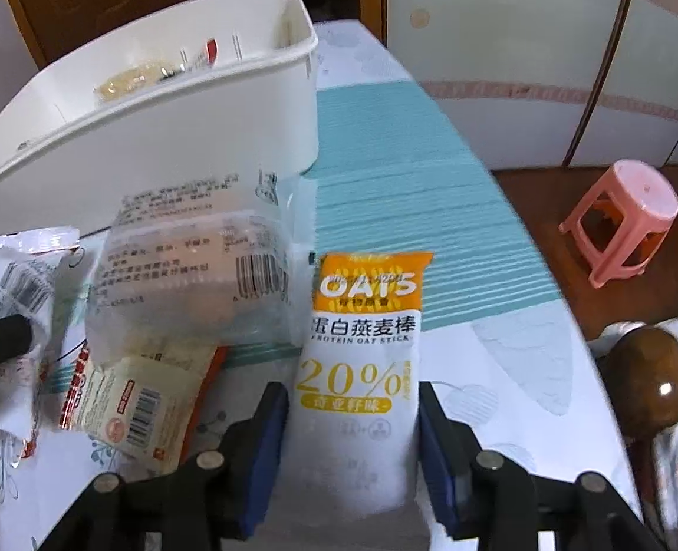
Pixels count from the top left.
Q1. At which pixel can you see a wooden bedpost, and how far away, in cm?
A1. column 648, row 369, 21.4cm

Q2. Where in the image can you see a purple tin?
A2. Not in this picture.

Q3. Give the pixel coordinates of the pink stool.
A3. column 624, row 222

